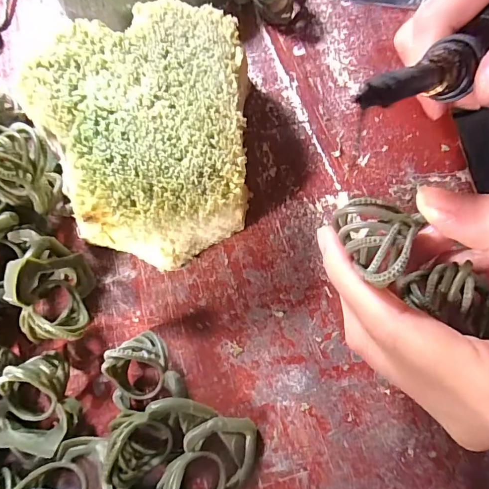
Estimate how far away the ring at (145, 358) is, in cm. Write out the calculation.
Edges: (146, 331), (174, 397)
Actual span ≈ 3.0 cm
Span in pixels = √((174 − 146)² + (397 − 331)²) = 72 px
Focal length ≈ 390 px
Depth = focal length × actual span ÷ span in pixels = 390 × 3.0 ÷ 72 = 16.2 cm
